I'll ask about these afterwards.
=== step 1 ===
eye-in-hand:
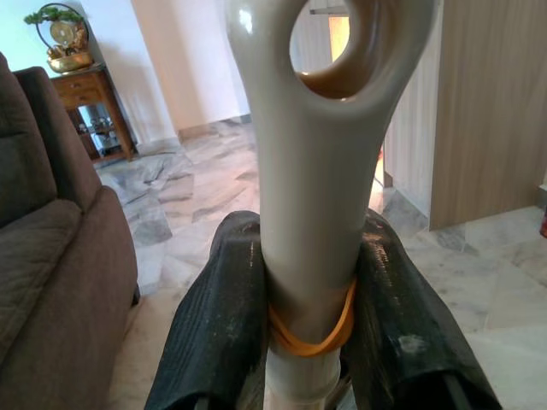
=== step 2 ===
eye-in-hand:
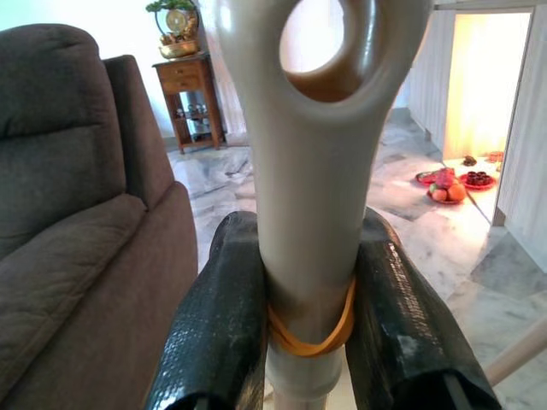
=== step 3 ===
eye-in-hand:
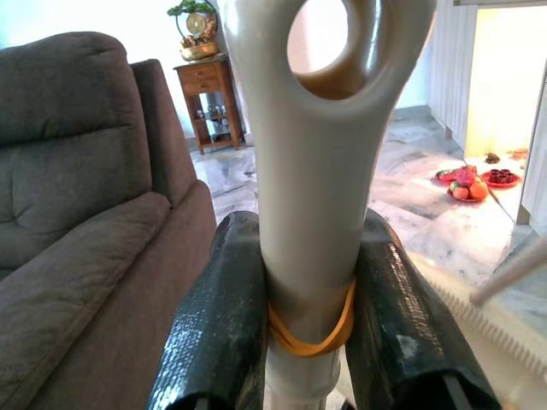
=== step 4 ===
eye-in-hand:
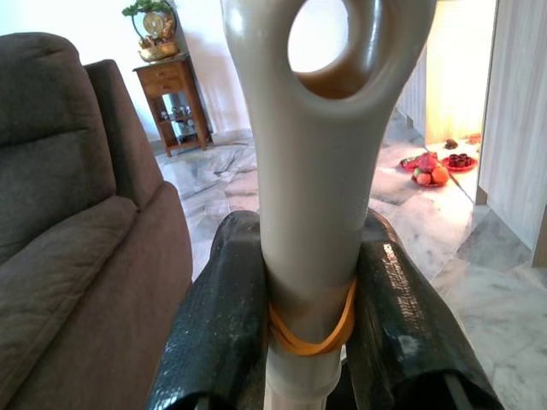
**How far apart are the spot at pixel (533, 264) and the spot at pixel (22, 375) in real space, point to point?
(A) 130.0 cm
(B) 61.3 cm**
A

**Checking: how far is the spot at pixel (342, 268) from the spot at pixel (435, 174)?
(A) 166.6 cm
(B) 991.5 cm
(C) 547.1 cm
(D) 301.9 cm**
A

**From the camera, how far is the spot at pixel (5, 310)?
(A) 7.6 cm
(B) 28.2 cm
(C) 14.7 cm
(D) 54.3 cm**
D

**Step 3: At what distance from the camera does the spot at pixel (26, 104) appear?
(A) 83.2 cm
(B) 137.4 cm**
A

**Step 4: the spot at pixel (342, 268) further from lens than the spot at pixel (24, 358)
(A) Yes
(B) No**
B

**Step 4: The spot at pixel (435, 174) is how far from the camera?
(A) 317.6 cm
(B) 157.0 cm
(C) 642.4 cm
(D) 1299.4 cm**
B

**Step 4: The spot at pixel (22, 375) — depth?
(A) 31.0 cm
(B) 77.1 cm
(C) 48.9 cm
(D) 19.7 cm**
C

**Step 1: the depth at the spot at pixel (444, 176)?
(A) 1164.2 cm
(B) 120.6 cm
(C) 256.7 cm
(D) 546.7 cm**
B

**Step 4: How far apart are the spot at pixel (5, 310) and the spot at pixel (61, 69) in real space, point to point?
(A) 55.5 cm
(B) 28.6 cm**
A

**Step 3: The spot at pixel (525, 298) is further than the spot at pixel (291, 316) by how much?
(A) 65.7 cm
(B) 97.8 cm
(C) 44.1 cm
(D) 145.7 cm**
B

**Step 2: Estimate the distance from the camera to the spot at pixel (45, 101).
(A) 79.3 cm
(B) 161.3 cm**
A

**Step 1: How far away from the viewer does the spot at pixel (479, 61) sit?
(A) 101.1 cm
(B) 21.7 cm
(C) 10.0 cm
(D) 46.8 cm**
A

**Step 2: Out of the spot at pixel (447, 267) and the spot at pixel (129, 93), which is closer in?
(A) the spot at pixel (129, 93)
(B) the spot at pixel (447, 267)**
A

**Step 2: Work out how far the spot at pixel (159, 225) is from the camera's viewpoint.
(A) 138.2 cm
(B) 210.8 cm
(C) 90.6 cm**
C

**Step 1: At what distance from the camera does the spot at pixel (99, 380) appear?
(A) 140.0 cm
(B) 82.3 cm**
B

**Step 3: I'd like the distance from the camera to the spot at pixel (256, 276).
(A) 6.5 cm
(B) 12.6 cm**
A

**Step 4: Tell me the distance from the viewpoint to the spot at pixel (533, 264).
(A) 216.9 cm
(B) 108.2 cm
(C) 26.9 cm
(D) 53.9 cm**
B

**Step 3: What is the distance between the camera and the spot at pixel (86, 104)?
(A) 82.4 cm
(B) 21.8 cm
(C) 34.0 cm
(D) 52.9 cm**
A

